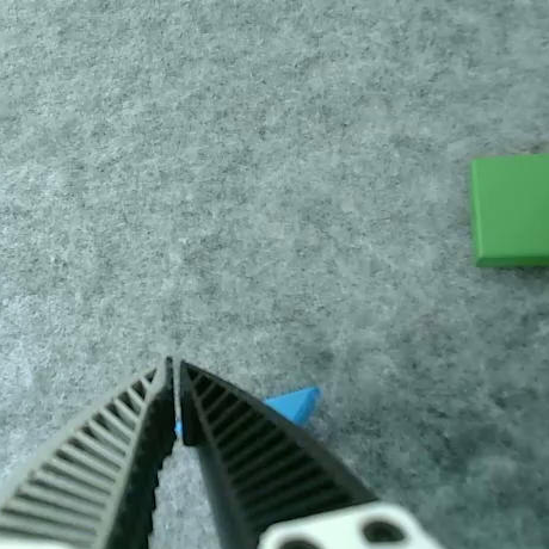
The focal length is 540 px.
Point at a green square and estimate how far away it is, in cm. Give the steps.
Location: (538, 222)
Opposite edges: (539, 155), (541, 266)
Apparent span = √((541 - 539)² + (266 - 155)²) = 111 px
Physical span ≈ 3.4 cm
Distance from the camera = focal length · physical span / apparent span = 540 · 3.4 / 111 = 16.5 cm
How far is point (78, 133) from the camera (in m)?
0.236
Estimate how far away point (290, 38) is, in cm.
21.9
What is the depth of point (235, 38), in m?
0.228
